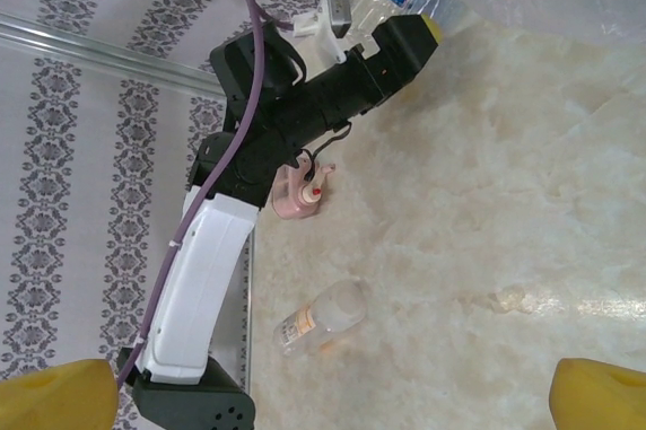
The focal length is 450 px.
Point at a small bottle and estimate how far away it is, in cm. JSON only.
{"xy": [337, 309], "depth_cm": 55.5}
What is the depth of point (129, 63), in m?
0.809
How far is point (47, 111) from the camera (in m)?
0.736
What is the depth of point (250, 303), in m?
0.856
